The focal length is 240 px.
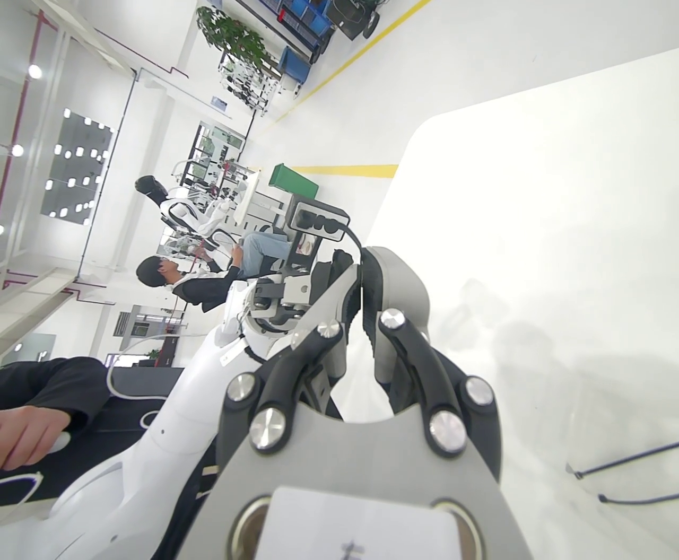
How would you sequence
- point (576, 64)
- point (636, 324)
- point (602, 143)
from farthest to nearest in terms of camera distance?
1. point (576, 64)
2. point (602, 143)
3. point (636, 324)

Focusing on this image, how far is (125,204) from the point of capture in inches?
200.56

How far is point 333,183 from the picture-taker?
7.707 ft

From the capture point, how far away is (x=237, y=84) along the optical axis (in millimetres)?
5152

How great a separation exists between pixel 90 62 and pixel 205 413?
7.78 metres

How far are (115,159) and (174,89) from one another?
195.6 centimetres

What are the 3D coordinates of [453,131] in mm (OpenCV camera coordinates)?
(168, -235, 424)

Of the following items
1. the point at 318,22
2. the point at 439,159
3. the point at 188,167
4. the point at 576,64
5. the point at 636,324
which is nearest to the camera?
the point at 636,324

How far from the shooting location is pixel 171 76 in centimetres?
507.3

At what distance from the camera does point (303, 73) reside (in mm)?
4376

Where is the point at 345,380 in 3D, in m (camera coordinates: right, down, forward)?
(-0.029, 0.230, 0.456)

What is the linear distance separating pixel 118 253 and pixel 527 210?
7246 mm

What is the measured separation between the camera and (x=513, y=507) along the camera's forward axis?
0.723ft

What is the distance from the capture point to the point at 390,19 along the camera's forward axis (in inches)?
93.01

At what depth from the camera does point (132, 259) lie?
5.13m

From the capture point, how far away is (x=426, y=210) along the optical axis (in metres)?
0.42

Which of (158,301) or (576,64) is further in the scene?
(158,301)

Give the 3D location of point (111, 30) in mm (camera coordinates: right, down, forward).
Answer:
(-4752, -4420, 4452)

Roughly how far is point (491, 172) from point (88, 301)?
7259 mm

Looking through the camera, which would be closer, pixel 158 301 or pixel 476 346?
pixel 476 346

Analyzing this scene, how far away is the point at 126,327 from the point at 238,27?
617.8 cm

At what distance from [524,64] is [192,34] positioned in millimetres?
6812
